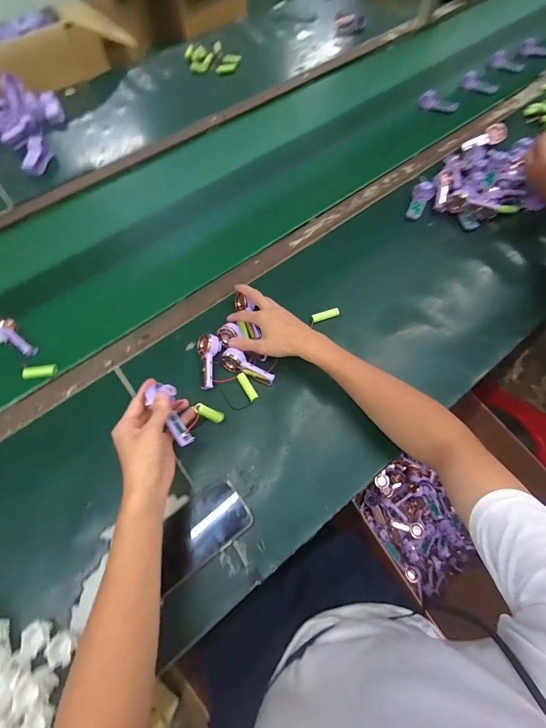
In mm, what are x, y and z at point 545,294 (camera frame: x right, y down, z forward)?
(519, -131, 624)

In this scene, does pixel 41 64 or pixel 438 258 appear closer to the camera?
pixel 438 258

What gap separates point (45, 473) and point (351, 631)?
19.09 inches

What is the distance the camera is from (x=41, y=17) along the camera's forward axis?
0.896 m

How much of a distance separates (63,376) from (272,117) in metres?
0.860

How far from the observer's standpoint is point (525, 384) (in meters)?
0.735

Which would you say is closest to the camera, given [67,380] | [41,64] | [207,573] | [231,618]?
[207,573]

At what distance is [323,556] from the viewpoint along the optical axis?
1.884 feet

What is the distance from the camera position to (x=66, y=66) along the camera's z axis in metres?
0.894

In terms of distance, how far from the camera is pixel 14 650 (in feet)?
1.290

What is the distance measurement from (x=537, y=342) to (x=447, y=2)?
3.822ft

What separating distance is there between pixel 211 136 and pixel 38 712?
1099mm

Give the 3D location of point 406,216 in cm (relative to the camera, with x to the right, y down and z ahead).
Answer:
(27.4, -30.4, 67.6)

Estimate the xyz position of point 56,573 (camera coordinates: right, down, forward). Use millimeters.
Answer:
(-291, 281, 439)

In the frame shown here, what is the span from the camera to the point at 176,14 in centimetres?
196.9

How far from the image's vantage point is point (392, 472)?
3.263 feet

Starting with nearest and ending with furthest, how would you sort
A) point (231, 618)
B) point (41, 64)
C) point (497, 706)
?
point (497, 706), point (231, 618), point (41, 64)

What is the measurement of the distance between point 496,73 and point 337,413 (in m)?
1.052

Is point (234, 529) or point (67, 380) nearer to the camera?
point (234, 529)

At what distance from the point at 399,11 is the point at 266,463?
1.611 m

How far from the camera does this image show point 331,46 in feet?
3.172

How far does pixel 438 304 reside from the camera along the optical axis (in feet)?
1.988
